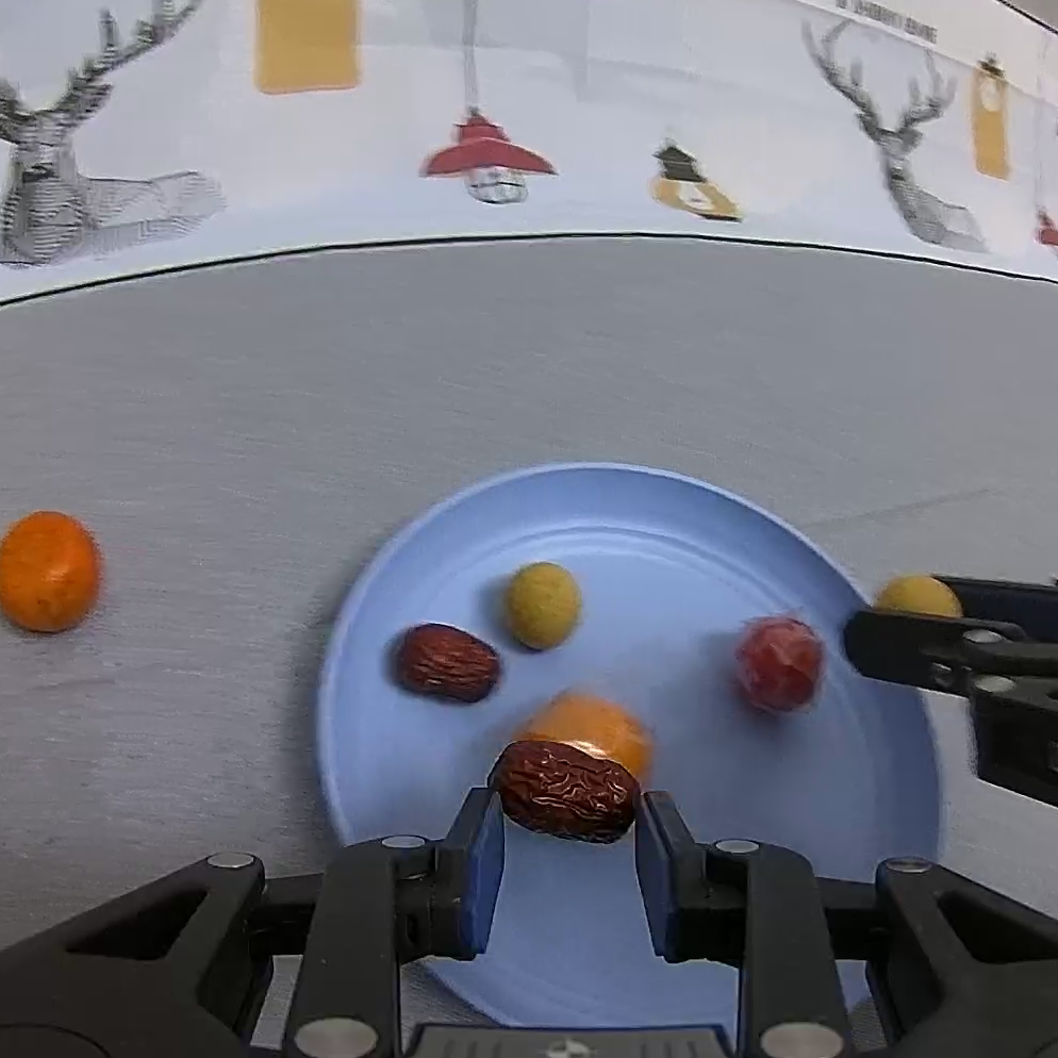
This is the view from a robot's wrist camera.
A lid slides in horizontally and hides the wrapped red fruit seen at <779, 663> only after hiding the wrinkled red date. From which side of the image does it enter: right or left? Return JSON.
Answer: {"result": "left"}
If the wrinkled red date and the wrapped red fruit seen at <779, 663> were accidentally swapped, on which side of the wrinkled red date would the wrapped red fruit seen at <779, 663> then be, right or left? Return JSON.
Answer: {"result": "left"}
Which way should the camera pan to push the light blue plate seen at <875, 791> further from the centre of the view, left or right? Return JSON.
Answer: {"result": "left"}
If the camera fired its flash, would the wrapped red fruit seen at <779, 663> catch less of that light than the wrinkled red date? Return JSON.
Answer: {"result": "yes"}
